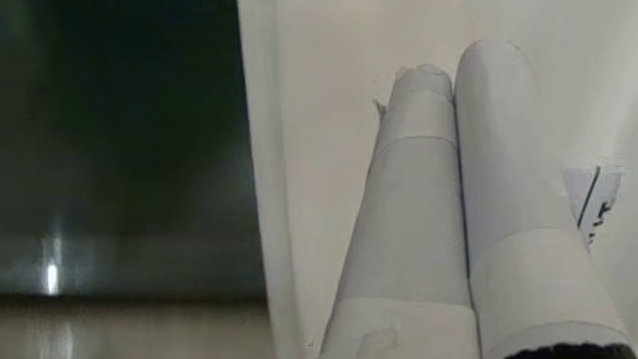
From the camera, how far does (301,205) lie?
0.587m

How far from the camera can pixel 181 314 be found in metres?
1.071

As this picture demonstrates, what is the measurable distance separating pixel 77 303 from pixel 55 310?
0.028 meters

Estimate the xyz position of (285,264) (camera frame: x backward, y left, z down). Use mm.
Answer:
(-669, 27, 73)

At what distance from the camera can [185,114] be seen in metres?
0.789

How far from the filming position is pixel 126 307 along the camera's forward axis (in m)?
1.075

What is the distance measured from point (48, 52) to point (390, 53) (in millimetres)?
387

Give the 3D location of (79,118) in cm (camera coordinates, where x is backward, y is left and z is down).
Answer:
(-80.2, 24.2, -6.3)

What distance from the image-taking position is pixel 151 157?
33.46 inches

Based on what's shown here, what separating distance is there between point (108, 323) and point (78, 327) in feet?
0.132

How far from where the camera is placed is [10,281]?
1.058 metres

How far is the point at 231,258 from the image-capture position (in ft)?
3.347

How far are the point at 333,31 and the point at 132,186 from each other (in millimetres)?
511

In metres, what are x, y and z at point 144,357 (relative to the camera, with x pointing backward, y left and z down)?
(-1.045, 0.227, 0.233)

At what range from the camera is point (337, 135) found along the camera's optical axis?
52.6cm

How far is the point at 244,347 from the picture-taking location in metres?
1.047
